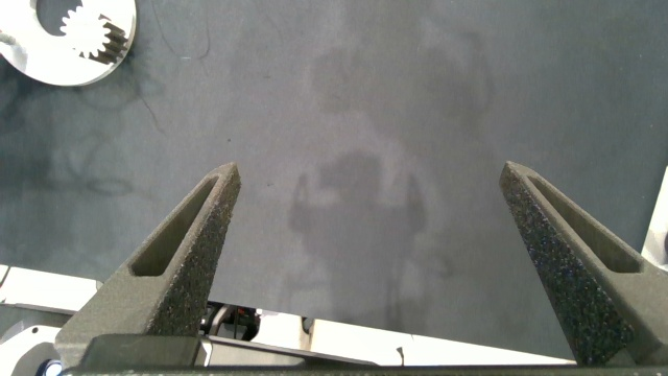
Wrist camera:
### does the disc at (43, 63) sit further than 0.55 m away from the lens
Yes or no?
no

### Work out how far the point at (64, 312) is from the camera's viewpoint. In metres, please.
0.408 m

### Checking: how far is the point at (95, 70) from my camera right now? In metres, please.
0.320 m

